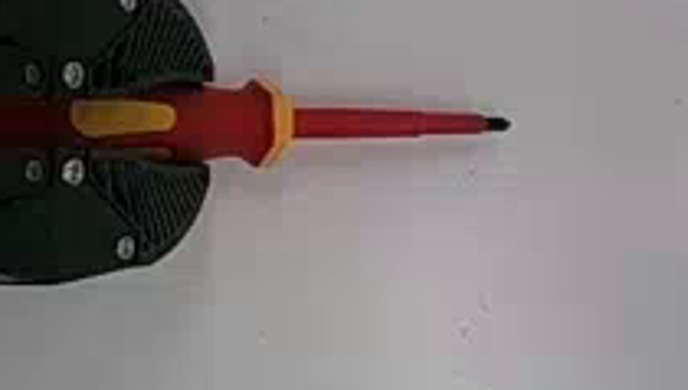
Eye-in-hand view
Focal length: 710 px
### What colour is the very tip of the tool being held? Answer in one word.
Black

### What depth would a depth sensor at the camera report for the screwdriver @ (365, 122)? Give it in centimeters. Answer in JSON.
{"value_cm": 23.2}

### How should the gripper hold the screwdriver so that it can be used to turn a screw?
Grip it firmly by the thick handle and keep the shaft and tip clear.

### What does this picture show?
A dark gripper with ridged fingers is holding a red and yellow screwdriver over a plain pale surface.

